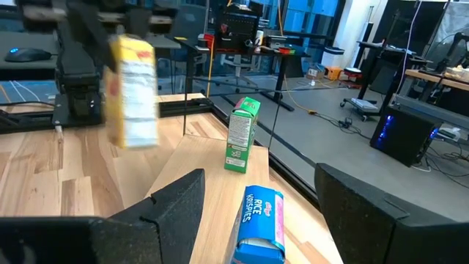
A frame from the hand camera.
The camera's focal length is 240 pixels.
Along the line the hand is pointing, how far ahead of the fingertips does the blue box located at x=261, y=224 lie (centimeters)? 5.1
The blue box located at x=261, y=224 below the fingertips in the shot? yes
